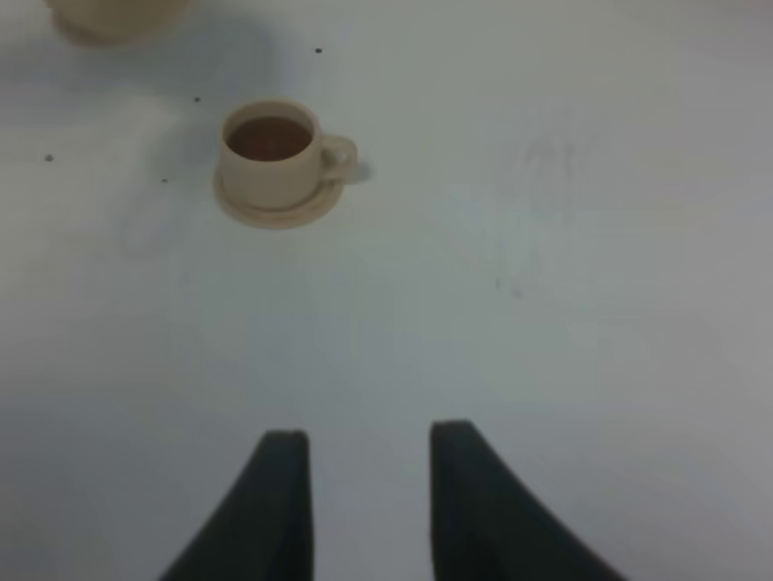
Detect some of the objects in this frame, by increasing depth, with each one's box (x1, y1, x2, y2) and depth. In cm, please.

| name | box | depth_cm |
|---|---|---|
| beige cup | [219, 99, 358, 211] | 44.1 |
| beige saucer | [213, 169, 344, 230] | 46.9 |

